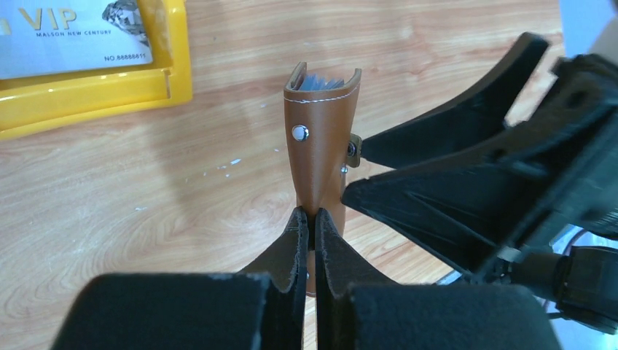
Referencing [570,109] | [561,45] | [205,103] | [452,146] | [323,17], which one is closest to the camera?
[570,109]

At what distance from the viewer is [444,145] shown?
0.200 m

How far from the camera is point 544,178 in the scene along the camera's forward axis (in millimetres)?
125

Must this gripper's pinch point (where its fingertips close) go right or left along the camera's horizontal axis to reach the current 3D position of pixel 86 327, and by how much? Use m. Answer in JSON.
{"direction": "left", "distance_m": 0.020}

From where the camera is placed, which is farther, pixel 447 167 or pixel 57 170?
pixel 57 170

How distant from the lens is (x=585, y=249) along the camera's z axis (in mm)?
363

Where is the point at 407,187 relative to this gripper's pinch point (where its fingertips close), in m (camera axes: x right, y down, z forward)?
(0.047, -0.013, 0.006)

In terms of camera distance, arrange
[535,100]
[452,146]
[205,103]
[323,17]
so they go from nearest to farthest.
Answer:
[452,146] < [205,103] < [323,17] < [535,100]

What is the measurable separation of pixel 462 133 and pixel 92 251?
0.850 ft

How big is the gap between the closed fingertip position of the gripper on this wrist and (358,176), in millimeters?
183

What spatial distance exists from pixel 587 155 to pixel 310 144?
9.9 cm

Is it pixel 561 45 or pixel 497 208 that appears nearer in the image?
pixel 497 208

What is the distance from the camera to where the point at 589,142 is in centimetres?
10.9

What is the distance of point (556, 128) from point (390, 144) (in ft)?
0.339

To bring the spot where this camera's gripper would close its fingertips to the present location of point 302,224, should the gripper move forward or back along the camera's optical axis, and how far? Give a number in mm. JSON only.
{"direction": "back", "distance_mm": 28}

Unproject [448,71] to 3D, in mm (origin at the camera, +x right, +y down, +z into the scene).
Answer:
(164, -131, 385)

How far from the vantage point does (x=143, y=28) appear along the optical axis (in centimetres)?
21.3

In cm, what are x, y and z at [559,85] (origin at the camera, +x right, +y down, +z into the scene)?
(11.5, -4.4, 14.6)

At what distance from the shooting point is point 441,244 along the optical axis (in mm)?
165

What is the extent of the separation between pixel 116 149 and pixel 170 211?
0.058m

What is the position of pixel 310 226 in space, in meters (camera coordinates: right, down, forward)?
(-0.002, 0.019, 0.127)

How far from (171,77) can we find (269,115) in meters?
0.095

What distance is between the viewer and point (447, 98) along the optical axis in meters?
0.385

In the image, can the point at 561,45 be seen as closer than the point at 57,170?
No

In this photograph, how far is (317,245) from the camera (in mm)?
100

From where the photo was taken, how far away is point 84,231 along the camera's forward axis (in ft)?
0.705
